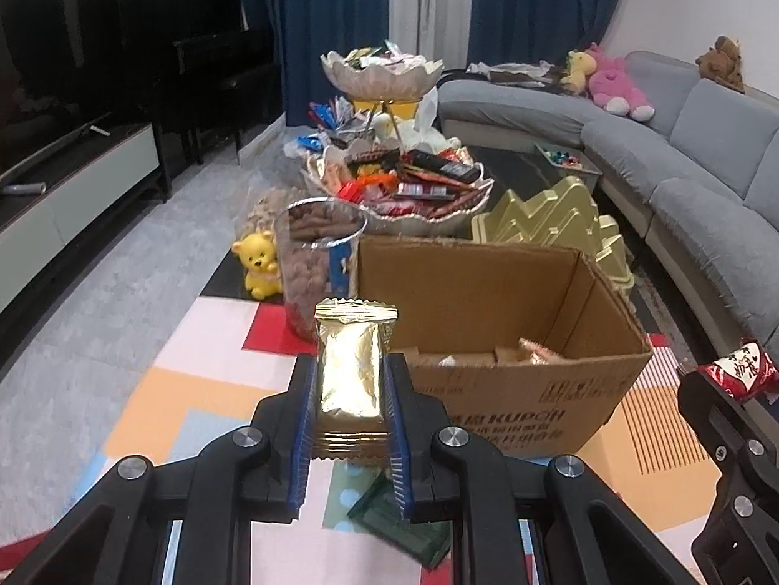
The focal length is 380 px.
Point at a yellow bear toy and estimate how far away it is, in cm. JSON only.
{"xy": [258, 255], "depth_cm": 47.7}
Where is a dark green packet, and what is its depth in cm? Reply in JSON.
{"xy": [376, 512], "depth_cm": 27.1}
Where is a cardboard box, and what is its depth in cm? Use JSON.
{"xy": [466, 300], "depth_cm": 37.2}
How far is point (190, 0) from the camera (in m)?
1.665
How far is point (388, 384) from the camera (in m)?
0.101
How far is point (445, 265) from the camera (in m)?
0.349
